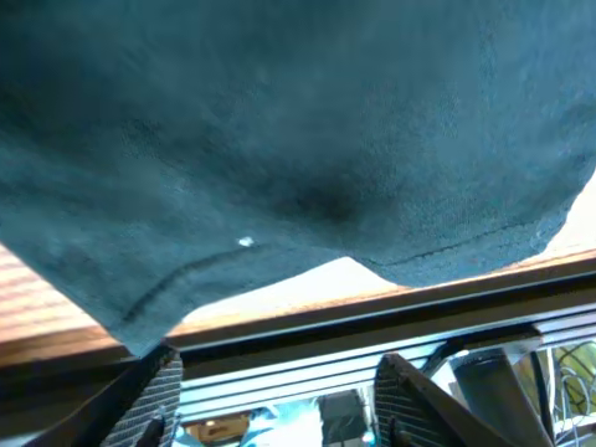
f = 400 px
- Tell which is farther away: the spot at <98, 19> or the spot at <479, 404>.
- The spot at <479, 404>, it's more distant.
- Depth to the spot at <519, 257>, please. In centimeters, please.
- Roughly 14.7 cm.
- What depth does the camera see the spot at <168, 374> at (centimeters)?
- Its depth is about 8.6 cm.
- The spot at <265, 97>: more than 4 cm from the lens or not? Yes or no?
- yes
- Estimate the camera's range to the spot at <160, 150>. In centimeters, please.
- Roughly 8.4 cm.
- What distance separates the spot at <83, 99> from the camera (centimeters)?
- That's 7.2 cm.
- Please give distance of the spot at <98, 19> from the spot at <519, 257>. In centimeters, please.
- My estimate is 14.7 cm.
- distance from the spot at <160, 150> to the spot at <479, 404> (centimeters)?
- I get 17.3 cm.
